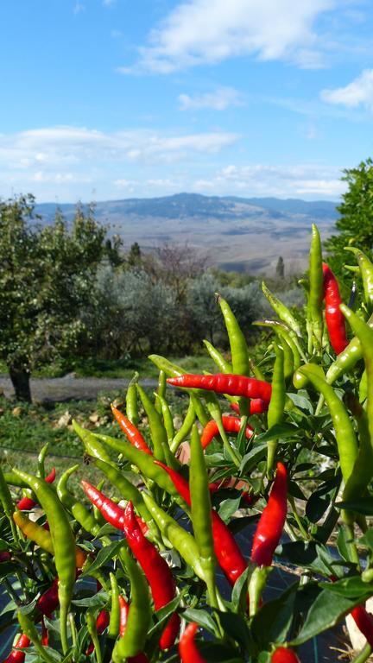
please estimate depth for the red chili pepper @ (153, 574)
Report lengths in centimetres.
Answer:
Roughly 38.1 cm
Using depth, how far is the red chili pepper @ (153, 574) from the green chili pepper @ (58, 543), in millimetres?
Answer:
Roughly 47 mm
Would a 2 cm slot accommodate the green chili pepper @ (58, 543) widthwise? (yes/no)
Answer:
Yes
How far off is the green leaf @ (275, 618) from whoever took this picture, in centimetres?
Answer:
Roughly 33.3 cm
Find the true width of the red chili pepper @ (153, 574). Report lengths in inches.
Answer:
Roughly 0.4 in
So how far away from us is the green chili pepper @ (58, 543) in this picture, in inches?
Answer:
Roughly 15.2 in
